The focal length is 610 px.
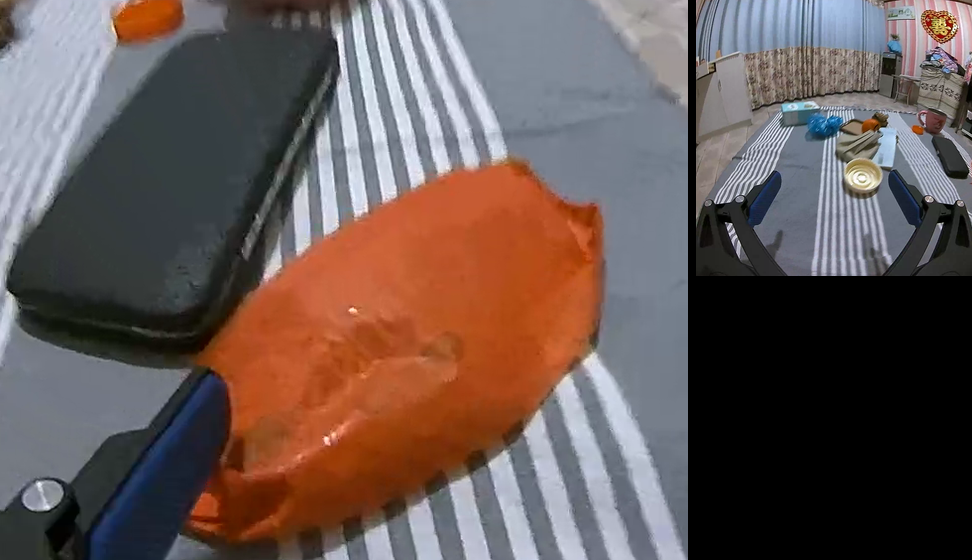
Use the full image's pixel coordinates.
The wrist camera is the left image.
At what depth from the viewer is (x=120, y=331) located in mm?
163

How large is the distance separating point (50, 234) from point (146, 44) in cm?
15.0

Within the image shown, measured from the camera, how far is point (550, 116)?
211mm

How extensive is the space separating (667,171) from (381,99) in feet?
0.362

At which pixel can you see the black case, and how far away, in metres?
[187, 187], 0.184 metres

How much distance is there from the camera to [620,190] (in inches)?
7.16

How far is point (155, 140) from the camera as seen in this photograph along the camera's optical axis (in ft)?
0.669

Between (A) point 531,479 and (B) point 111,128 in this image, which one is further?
(B) point 111,128

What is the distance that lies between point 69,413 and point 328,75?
0.153 m

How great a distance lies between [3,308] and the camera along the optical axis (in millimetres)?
183

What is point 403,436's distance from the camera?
0.400 feet

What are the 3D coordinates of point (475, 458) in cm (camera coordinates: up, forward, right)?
(-4.1, 13.3, 2.8)

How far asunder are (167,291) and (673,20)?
1.410 meters

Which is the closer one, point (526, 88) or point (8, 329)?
point (8, 329)

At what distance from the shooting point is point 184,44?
0.824 feet

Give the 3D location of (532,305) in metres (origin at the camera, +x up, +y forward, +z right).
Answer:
(-0.007, 0.143, 0.045)

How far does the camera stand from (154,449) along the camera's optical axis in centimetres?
8.9

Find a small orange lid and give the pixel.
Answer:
(146, 15)

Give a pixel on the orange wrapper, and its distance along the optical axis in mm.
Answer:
(404, 346), 132 mm

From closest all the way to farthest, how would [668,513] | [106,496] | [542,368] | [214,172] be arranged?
[106,496]
[668,513]
[542,368]
[214,172]
